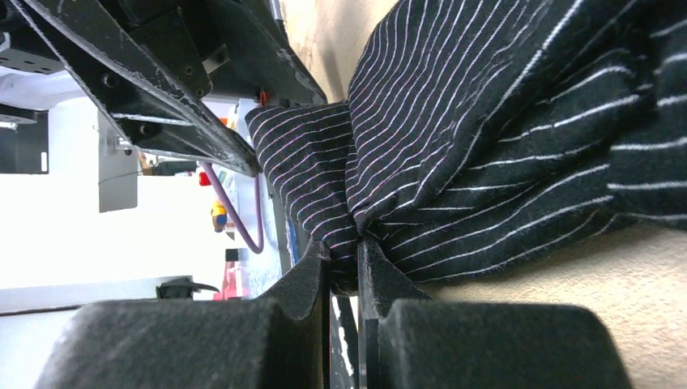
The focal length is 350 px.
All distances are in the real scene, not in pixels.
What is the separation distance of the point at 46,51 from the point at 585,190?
32.6 cm

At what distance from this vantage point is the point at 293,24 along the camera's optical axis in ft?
1.054

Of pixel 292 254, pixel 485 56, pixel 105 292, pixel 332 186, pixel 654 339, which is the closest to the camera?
pixel 654 339

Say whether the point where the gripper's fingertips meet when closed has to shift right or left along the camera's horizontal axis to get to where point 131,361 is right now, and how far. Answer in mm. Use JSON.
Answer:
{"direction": "left", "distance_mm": 18}

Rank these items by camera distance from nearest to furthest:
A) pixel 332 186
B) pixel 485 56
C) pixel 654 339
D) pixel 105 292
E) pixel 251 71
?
pixel 654 339 < pixel 485 56 < pixel 332 186 < pixel 251 71 < pixel 105 292

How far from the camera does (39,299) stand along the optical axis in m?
2.215

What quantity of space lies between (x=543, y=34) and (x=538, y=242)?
42 mm

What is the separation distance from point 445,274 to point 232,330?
0.080 m

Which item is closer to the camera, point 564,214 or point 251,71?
point 564,214

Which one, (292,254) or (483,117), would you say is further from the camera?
(292,254)

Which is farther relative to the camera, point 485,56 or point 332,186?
point 332,186

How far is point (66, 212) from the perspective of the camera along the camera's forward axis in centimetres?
214.6

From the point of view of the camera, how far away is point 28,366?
6.866 feet

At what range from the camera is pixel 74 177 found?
100.7 centimetres

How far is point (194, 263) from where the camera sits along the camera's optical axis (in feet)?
7.895

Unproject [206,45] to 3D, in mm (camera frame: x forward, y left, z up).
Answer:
(210, 86, 93)

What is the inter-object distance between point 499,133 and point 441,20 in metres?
0.049

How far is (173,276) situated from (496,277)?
8.638 ft

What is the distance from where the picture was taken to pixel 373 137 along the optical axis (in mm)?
130

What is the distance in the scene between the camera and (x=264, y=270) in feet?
1.387

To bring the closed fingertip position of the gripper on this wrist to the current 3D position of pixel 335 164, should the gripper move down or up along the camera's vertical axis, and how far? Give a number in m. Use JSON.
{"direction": "up", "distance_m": 0.030}

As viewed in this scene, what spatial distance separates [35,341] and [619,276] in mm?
3046

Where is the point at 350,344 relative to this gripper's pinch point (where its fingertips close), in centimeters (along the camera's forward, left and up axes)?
(4.4, -0.2, -6.4)

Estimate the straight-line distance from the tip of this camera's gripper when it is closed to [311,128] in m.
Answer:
0.048

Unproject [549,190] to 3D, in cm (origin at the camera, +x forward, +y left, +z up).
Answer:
(7.2, -4.1, 0.2)

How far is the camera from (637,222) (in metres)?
0.063

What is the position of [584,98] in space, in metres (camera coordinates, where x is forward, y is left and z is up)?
(0.062, -0.042, 0.018)
